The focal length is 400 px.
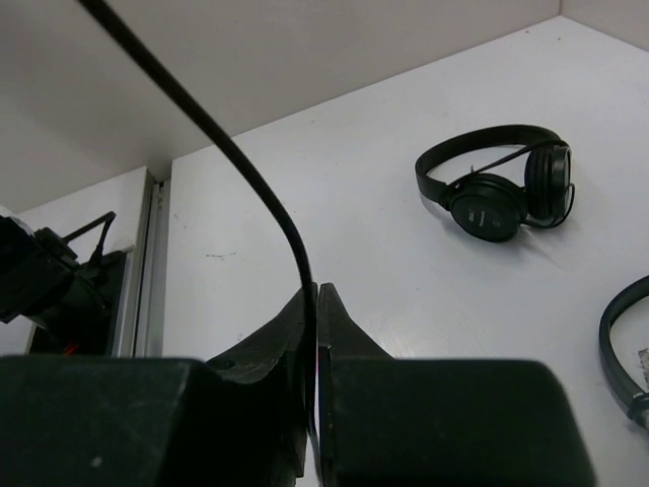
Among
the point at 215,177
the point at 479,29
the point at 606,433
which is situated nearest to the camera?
the point at 606,433

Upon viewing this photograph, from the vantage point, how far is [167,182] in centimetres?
65.3

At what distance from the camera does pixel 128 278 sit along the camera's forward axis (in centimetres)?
48.6

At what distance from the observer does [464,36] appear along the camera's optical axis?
0.651m

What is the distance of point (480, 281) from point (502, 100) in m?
0.305

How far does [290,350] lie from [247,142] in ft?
1.956

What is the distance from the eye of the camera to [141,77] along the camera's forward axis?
569 millimetres

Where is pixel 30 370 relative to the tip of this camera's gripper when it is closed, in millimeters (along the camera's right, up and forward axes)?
(-20, 8, -116)

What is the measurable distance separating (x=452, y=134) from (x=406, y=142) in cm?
6.1

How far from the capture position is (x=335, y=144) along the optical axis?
22.45 inches

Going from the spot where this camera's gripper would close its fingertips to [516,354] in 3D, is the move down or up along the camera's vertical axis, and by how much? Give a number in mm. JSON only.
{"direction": "down", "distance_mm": 71}

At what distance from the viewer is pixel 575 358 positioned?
299 millimetres

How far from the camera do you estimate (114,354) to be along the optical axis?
0.410m

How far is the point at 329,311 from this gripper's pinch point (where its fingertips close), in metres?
0.041

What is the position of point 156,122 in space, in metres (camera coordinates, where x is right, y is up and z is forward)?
(-0.276, 0.185, 0.617)

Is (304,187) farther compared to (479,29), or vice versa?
(479,29)

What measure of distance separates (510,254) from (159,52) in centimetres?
52.8

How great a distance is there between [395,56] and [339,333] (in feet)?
2.122

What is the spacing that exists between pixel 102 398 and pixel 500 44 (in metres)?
0.759

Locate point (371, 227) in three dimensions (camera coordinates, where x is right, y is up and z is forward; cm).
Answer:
(4.2, 1.4, 44.4)

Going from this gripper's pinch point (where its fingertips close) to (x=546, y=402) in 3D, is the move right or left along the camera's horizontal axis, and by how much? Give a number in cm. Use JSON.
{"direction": "right", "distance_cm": 2.3}

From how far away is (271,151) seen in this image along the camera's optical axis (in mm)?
600

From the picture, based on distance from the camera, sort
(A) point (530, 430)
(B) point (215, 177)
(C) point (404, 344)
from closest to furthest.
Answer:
(A) point (530, 430), (C) point (404, 344), (B) point (215, 177)

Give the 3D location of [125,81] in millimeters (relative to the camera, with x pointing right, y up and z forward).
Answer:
(-300, 229, 568)

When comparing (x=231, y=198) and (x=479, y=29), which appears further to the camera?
(x=479, y=29)

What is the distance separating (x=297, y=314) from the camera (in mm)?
108

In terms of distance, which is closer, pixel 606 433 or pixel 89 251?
pixel 606 433
